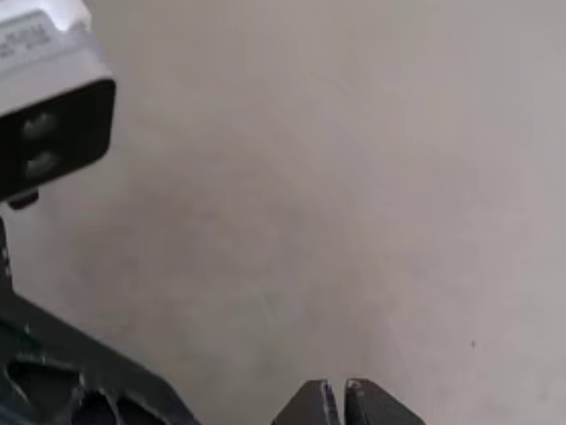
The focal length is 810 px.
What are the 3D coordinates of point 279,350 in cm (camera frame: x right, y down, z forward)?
(-0.1, 4.4, 25.3)

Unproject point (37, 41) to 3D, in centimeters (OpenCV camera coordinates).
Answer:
(-5.2, -3.6, 17.0)

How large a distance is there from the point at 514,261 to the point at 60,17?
0.189m

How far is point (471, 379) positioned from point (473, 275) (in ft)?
0.137

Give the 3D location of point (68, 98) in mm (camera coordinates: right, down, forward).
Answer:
(-45, -24, 171)

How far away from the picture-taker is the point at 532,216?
1.021 ft

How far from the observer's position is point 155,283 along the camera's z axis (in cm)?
25.8

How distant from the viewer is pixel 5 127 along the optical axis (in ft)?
0.538

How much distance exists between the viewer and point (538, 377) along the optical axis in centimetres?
26.7

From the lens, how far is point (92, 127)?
0.184 m

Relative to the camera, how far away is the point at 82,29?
17.7 cm

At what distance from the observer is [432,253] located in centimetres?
29.0

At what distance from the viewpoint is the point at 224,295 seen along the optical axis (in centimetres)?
26.1

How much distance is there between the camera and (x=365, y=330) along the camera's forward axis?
0.265 metres

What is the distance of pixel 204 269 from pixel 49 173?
89 mm
